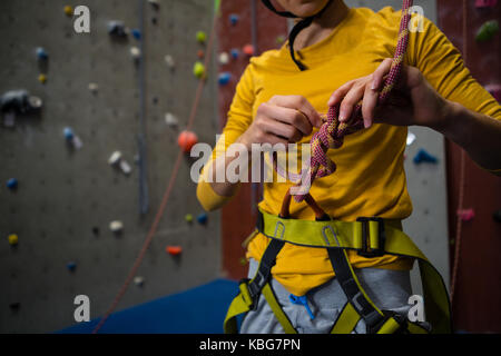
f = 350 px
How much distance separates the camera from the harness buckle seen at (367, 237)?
~66.1 centimeters.

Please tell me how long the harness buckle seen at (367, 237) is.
~7.3 centimeters.

